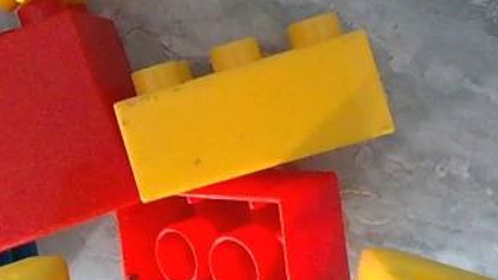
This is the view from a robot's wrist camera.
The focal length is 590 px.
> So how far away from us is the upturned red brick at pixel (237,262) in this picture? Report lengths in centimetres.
11.4
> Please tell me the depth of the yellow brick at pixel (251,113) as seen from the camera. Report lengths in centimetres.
11.1
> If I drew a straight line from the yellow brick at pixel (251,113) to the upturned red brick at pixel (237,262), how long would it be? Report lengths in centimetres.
3.0
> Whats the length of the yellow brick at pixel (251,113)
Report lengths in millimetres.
50
